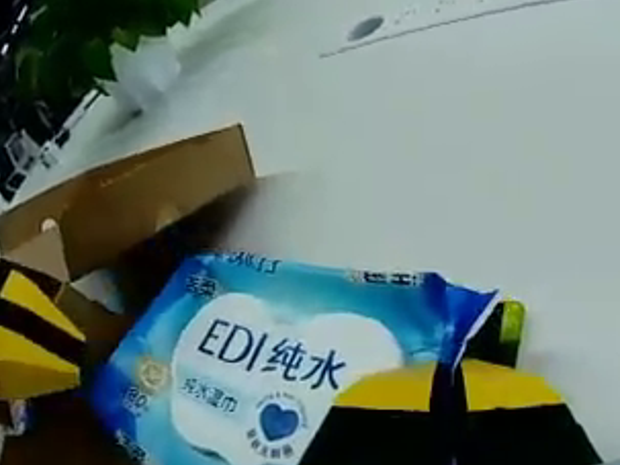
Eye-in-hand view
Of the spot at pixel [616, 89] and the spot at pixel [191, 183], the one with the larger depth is the spot at pixel [191, 183].
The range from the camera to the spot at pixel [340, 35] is 0.408 metres.
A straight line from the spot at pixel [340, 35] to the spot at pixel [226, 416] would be 0.374 metres long.
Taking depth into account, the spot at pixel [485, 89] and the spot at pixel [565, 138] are 0.072 metres apart.
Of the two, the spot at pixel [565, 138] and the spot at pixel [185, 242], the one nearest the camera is the spot at pixel [565, 138].
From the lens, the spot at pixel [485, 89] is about 0.236 metres away.
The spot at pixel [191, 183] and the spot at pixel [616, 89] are 0.251 metres apart.
